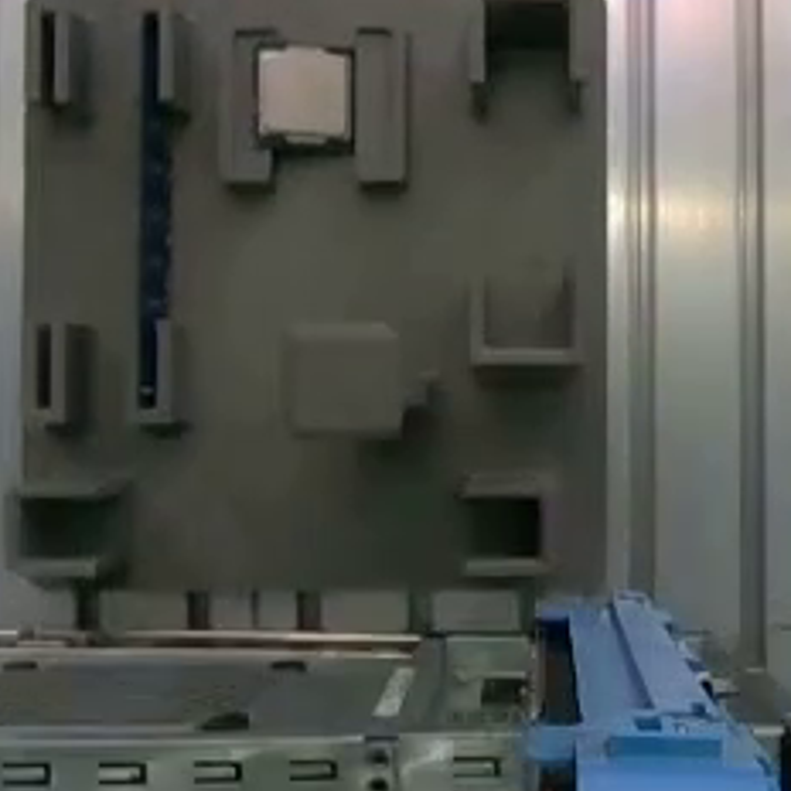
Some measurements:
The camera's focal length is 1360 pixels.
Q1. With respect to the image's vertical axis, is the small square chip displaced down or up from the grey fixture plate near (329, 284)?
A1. Up

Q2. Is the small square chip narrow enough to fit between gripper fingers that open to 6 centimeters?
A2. Yes

